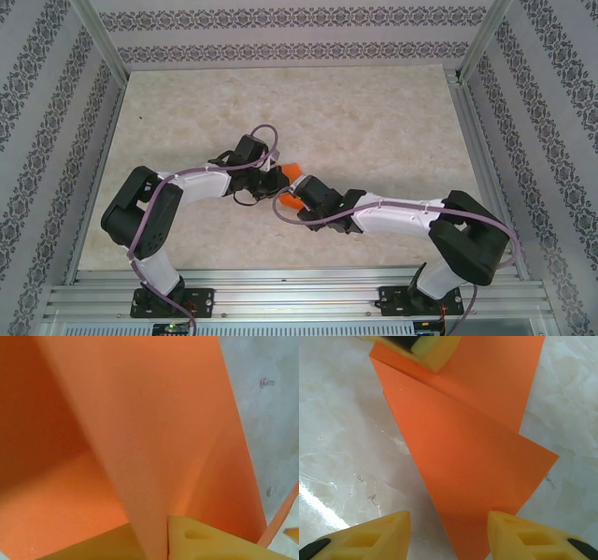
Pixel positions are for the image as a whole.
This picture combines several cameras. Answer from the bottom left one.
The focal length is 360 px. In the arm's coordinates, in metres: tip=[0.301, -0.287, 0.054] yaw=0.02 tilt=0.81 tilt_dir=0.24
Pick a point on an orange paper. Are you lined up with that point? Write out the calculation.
Orange paper: pixel (109, 390)
Going straight down, the gripper lands at: (92, 483)
Error right in the picture ~ 0.009 m
Error up in the picture ~ 0.030 m
Picture right, in the arm's axes = (cos(yaw), sin(yaw)) = (cos(0.02), sin(0.02)) = (1.000, 0.020)
Picture up, in the arm's axes = (-sin(yaw), cos(yaw)) = (-0.020, 1.000)
Move = error right * picture right + error up * picture up = 0.009 * (1.000, 0.020) + 0.030 * (-0.020, 1.000) = (0.008, 0.030) m
Target = tip + move = (0.301, -0.287) + (0.008, 0.030) = (0.309, -0.257) m
Distance to move = sqrt(0.008**2 + 0.030**2) = 0.031 m
Lined up (within 0.02 m)? 0.031 >= 0.02, so no
